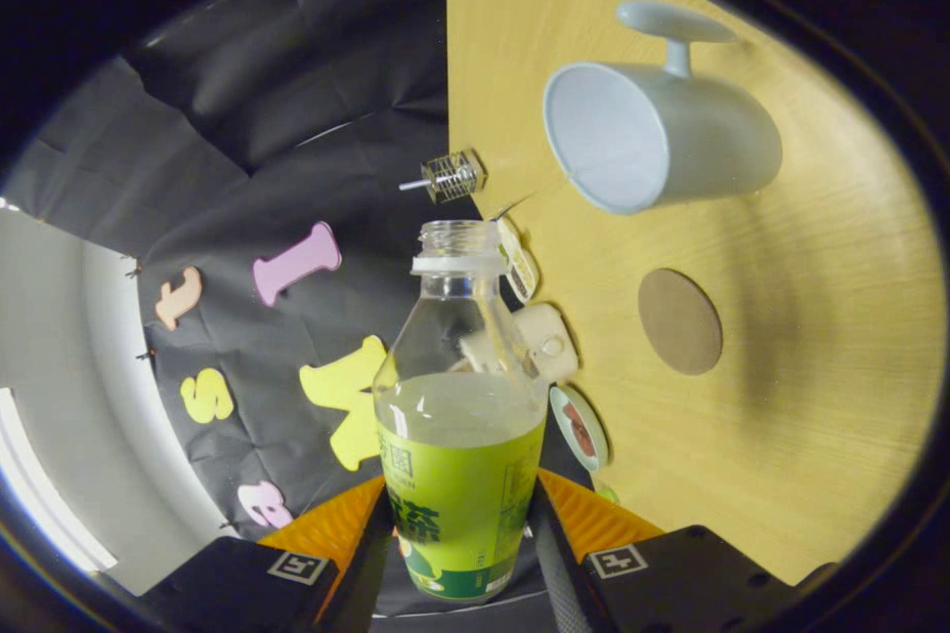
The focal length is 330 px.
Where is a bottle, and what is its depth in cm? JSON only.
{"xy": [456, 389], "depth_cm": 9.5}
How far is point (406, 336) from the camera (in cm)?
10.5
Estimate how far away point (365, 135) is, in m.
0.759
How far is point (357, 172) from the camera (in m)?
0.777
